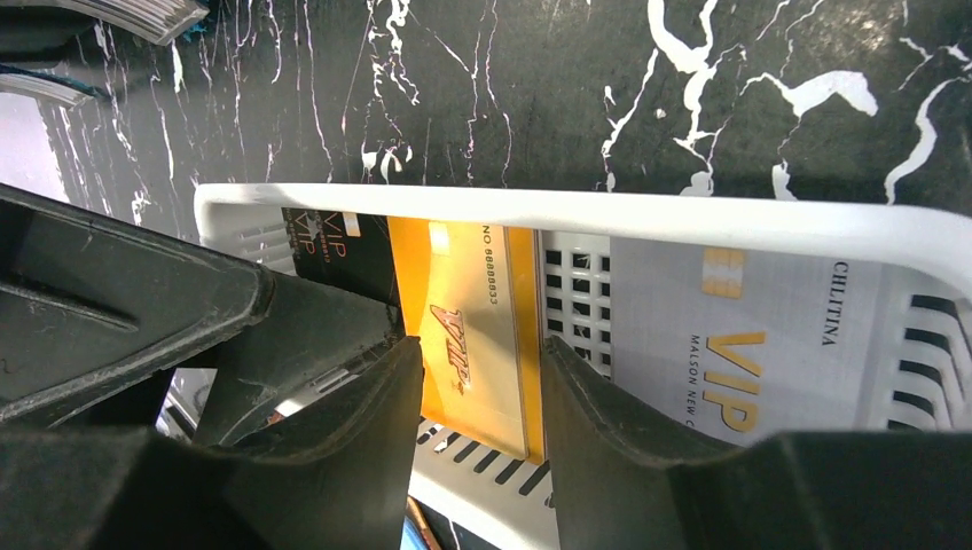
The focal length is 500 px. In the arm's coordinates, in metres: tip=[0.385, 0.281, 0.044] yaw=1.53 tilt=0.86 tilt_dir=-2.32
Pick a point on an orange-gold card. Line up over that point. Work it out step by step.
Orange-gold card: pixel (463, 262)
Going straight down, the gripper lands at: (501, 332)
Error right in the picture ≈ -0.015 m
Error up in the picture ≈ 0.020 m
Picture right, in the arm's axes = (cos(yaw), sin(yaw)) = (cos(1.53), sin(1.53)) = (0.041, 0.999)
Picture up, in the arm's axes = (-sin(yaw), cos(yaw)) = (-0.999, 0.041)
Move = error right · picture right + error up · picture up = -0.015 · (0.041, 0.999) + 0.020 · (-0.999, 0.041) = (-0.021, -0.014) m
New position = tip + move = (0.385, 0.281) + (-0.021, -0.014) = (0.364, 0.267) m
Length of the move = √((-0.021)² + (-0.014)²) = 0.025 m
Lined up before moving (within 0.02 m)? 0.025 ≥ 0.02, so no
